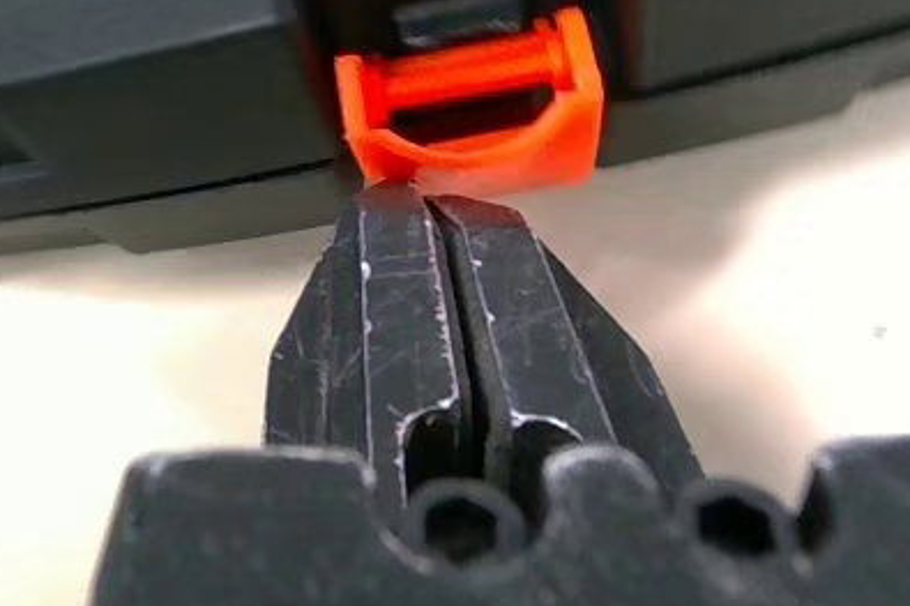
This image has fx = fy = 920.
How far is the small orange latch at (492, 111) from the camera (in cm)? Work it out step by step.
Physical size: about 2.7 cm
Edge pixels: (349, 141), (602, 88)
Size in the image = sqrt((602 - 349)^2 + (141 - 88)^2) = 258 px
Depth = focal length * physical size / size in the image = 920 * 2.7 / 258 = 9.6 cm
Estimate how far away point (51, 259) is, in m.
0.155
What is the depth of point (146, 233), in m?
0.136
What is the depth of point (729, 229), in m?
0.133
